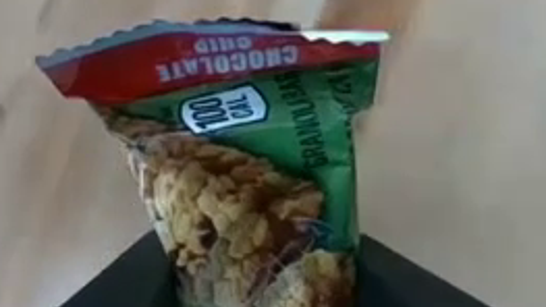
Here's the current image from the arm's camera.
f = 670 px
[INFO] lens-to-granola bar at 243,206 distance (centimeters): 8.6
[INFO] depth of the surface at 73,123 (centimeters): 11.7
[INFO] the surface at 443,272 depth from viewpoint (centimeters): 13.3
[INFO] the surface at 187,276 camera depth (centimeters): 8.9
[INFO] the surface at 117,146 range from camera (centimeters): 11.9
